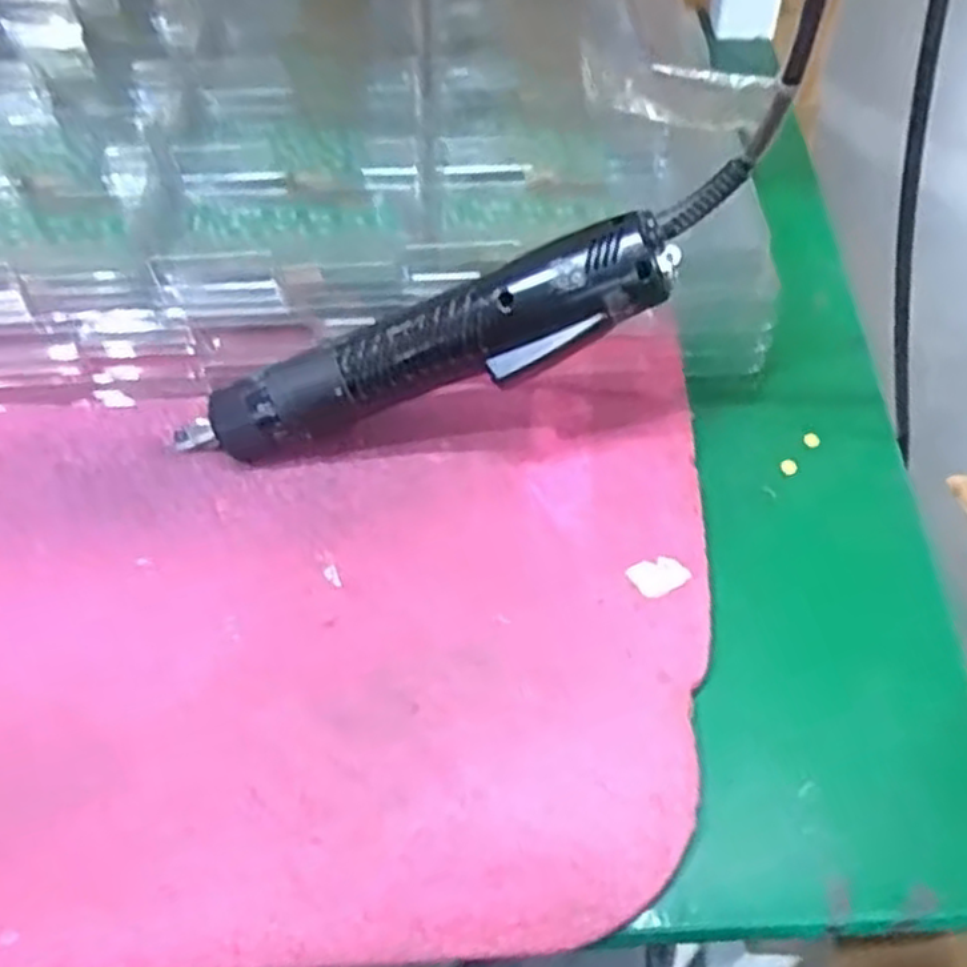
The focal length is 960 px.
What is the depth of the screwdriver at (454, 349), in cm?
39.6
